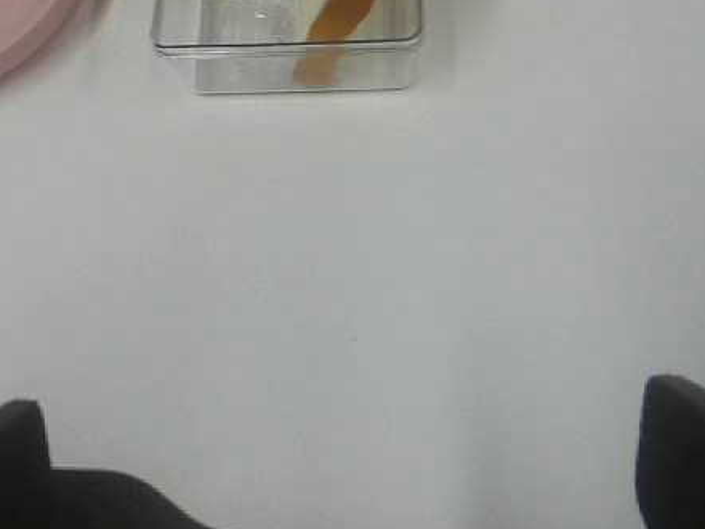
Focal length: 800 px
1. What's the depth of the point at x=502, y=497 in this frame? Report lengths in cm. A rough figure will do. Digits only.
34
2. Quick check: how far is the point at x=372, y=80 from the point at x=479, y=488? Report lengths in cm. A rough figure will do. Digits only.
20
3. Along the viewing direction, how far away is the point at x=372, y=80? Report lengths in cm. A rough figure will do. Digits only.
40
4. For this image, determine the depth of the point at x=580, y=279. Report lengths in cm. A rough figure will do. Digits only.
36
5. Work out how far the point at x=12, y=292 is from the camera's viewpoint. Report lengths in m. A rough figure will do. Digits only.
0.39
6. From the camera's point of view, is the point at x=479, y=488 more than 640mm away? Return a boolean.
False
